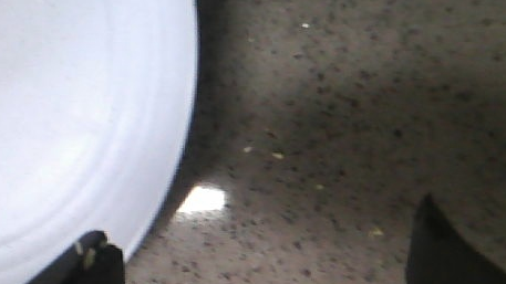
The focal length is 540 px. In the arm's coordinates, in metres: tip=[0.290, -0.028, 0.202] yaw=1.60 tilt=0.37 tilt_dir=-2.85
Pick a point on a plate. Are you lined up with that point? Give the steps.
Plate: pixel (47, 105)
Spot straight below the gripper: (286, 205)
Gap right in the picture ≈ -0.088 m
Gap up in the picture ≈ 0.039 m
Picture right, in the arm's axes = (cos(yaw), sin(yaw)) = (cos(1.60), sin(1.60)) = (-0.029, 1.000)
Picture up, in the arm's axes = (-sin(yaw), cos(yaw)) = (-1.000, -0.029)
Move = gap right × picture right + gap up × picture up = -0.088 × (-0.029, 1.000) + 0.039 × (-1.000, -0.029) = (-0.036, -0.089) m
Target = tip + move = (0.290, -0.028) + (-0.036, -0.089) = (0.254, -0.117) m
Length of the move = √((-0.036)² + (-0.089)²) = 0.096 m
Lined up (within 0.02 m)? 0.096 ≥ 0.02, so no
